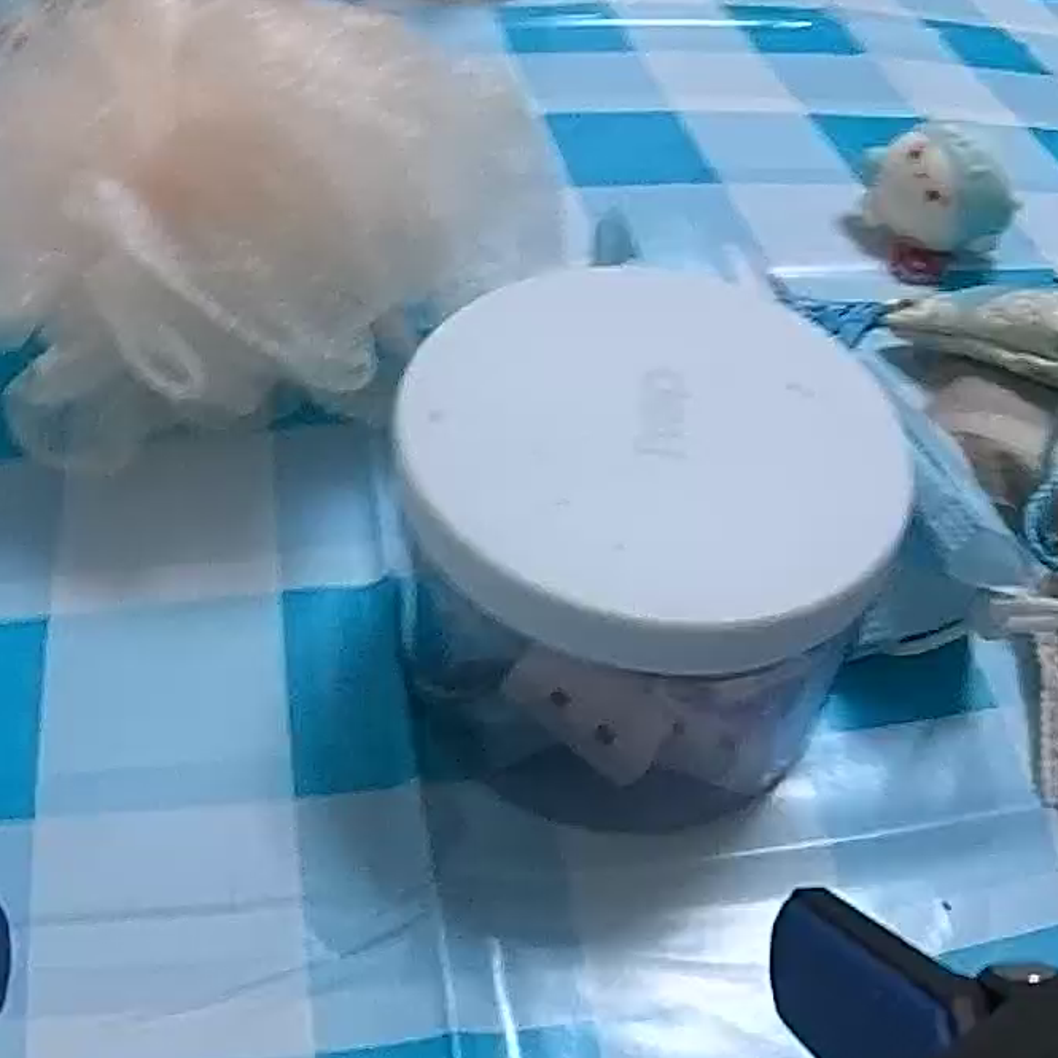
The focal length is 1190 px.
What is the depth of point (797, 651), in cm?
19.5
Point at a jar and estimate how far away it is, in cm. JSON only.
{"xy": [656, 492], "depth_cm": 20.4}
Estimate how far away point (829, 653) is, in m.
0.21
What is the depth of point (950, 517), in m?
0.23
